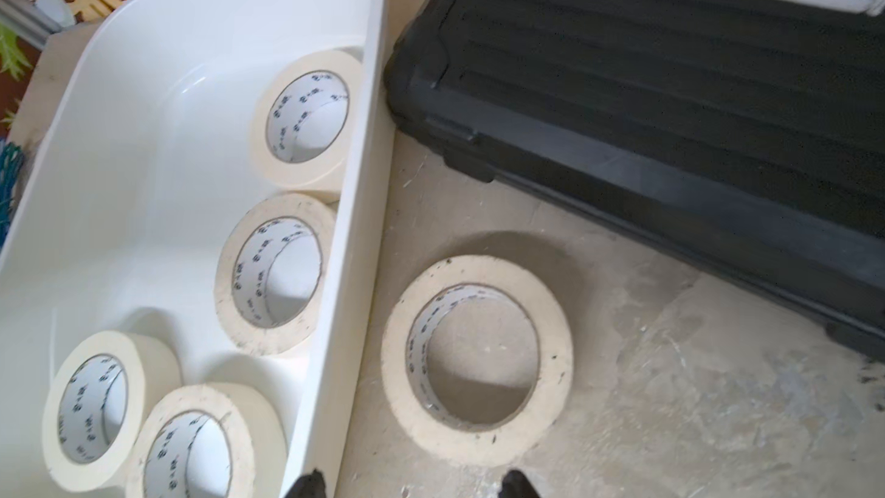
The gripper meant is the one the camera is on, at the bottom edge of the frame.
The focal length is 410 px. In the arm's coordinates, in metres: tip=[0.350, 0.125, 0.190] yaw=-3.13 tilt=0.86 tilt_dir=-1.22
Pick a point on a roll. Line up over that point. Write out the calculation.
Roll: at (476, 359)
Spot straight below the gripper: (503, 451)
Error right in the image: about -0.019 m
Error up in the image: about 0.050 m
Image right, in the arm's axes = (cos(yaw), sin(yaw)) = (cos(-3.13), sin(-3.13)) = (-1.000, -0.012)
Image up, in the arm's axes = (-sin(yaw), cos(yaw)) = (0.012, -1.000)
Move = error right * image right + error up * image up = -0.019 * (-1.000, -0.012) + 0.050 * (0.012, -1.000) = (0.020, -0.050) m
Target = tip + move = (0.350, 0.125) + (0.020, -0.050) = (0.370, 0.075) m
Length of the move = sqrt(0.020^2 + (-0.050)^2) = 0.054 m
Already lined up (within 0.02 m)? 0.054 >= 0.02, so no
